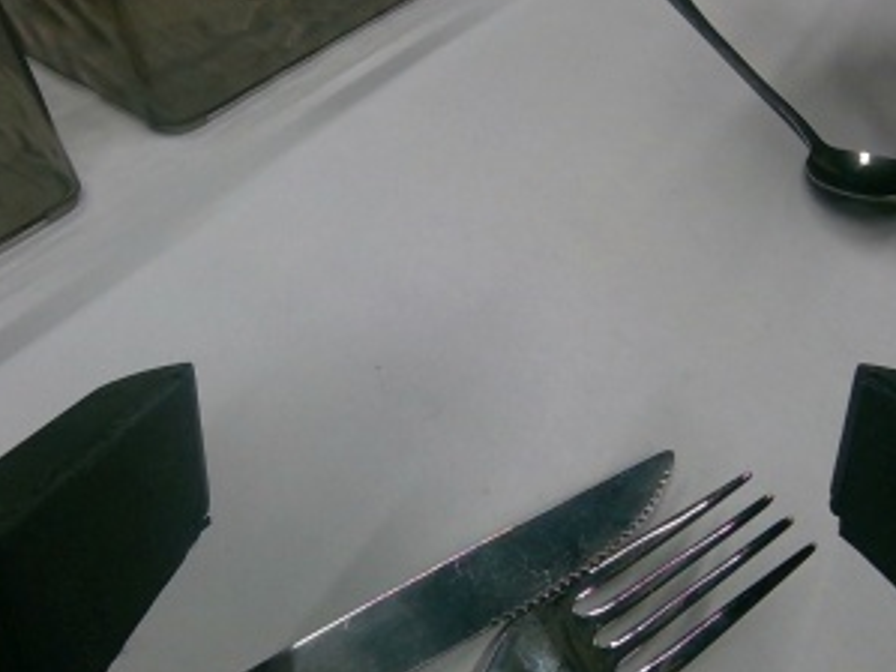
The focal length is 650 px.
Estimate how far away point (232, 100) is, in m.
0.21
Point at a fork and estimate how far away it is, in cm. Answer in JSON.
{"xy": [552, 658], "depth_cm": 11.9}
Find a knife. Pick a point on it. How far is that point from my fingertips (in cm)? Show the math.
Where the fingertips would meet: pixel (513, 384), depth: about 11.4 cm
Knife: pixel (504, 574), depth: about 12.6 cm
Ahead = object depth - fingertip depth = 12.6 - 11.4 = 1.2 cm
Right of the fingertips: about -0.1 cm
Down from the fingertips: about 3.8 cm
Straight-line distance = sqrt(ahead^2 + right^2 + down^2) = sqrt(1.2^2 + (-0.1)^2 + 3.8^2) = 4.0 cm
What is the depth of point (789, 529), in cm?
14.1
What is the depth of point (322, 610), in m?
0.12
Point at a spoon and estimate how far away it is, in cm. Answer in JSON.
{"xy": [861, 175], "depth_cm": 20.7}
